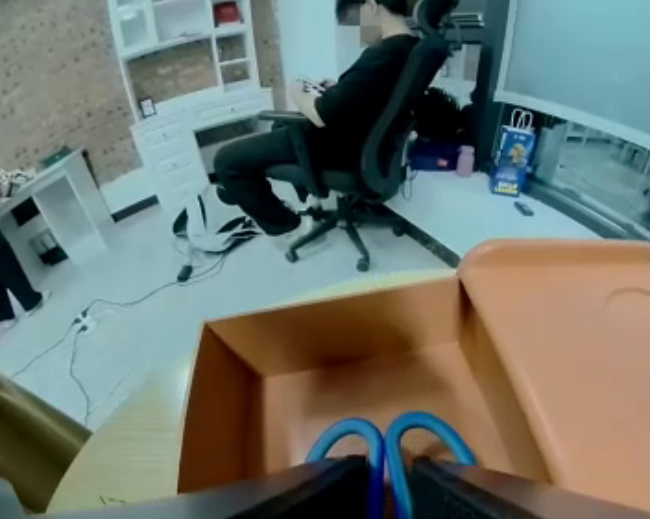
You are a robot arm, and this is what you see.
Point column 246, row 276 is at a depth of 1.43 meters.
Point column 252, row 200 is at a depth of 1.33 meters.
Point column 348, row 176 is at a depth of 1.16 meters.
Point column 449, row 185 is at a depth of 1.22 meters.
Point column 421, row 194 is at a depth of 1.33 meters.
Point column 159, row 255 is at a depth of 1.73 meters.
